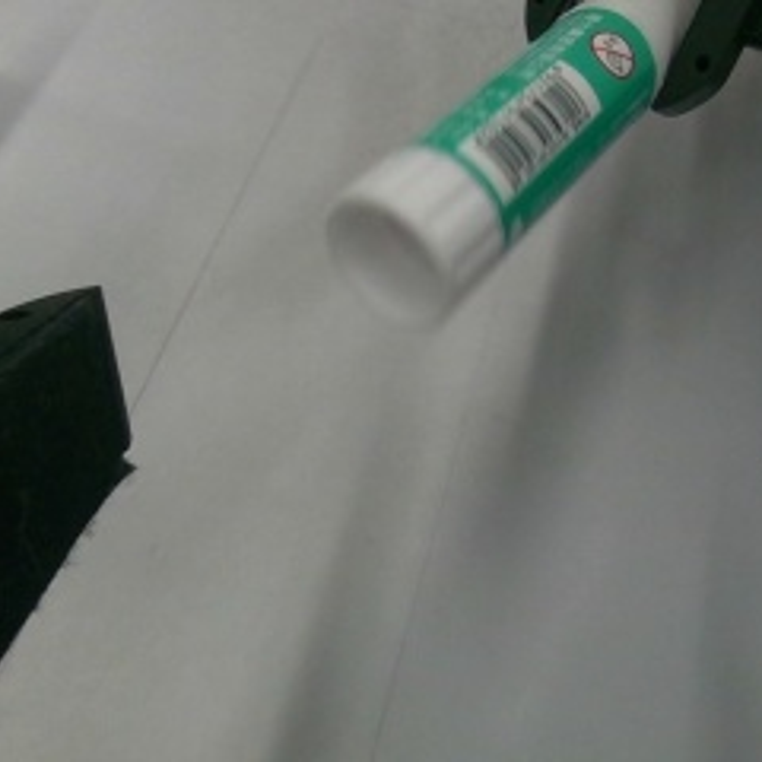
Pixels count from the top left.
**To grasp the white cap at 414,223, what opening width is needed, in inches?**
1.0 inches

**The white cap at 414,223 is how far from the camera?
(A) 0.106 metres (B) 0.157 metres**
(A)

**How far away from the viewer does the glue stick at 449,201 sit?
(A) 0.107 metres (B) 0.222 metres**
(A)

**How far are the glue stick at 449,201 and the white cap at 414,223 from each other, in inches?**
0.3 inches

